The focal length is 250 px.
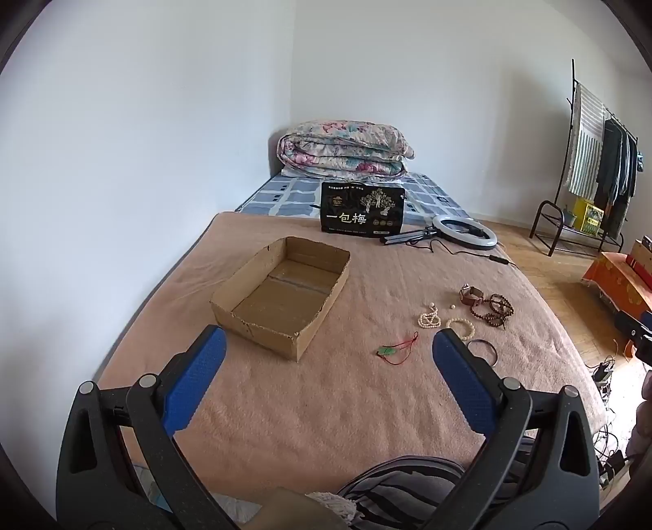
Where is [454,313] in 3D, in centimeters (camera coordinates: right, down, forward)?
(26.1, 11.6, 46.0)

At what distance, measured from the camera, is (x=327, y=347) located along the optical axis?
1.283 ft

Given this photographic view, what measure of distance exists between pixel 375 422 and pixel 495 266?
23.18 inches

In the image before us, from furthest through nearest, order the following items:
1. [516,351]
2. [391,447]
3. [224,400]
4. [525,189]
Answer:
[525,189]
[516,351]
[224,400]
[391,447]

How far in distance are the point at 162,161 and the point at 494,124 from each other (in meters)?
2.15

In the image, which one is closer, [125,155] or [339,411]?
[339,411]

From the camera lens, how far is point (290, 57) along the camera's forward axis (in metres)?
1.33

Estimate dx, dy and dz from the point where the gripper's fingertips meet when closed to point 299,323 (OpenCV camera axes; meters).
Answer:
(-0.047, 0.079, 0.291)

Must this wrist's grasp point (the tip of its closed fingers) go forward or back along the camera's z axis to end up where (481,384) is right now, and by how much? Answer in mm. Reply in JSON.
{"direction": "back", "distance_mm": 63}

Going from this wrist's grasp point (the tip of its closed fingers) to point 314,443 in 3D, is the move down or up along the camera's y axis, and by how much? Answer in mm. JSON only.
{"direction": "down", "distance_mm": 199}

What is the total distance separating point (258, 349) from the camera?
37.7 centimetres

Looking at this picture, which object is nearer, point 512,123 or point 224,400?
point 224,400

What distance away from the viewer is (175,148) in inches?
19.16

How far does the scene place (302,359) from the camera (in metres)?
0.37

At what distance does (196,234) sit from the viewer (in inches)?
25.83

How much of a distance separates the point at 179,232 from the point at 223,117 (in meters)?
0.42

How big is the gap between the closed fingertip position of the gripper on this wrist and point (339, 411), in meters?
0.24

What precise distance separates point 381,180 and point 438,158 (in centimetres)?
71.2

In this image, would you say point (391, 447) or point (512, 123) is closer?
point (391, 447)

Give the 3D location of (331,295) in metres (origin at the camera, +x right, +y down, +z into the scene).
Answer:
(0.006, 0.064, 0.417)

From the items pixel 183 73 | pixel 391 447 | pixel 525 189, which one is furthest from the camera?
pixel 525 189

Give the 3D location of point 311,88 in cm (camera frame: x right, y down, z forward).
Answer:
(-10.7, -118.6, 147.9)

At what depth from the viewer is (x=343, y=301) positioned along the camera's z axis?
48.8cm

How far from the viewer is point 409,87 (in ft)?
4.66

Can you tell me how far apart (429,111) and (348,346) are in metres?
1.78

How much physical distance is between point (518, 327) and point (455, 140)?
166.3cm

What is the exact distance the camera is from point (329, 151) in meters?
1.27
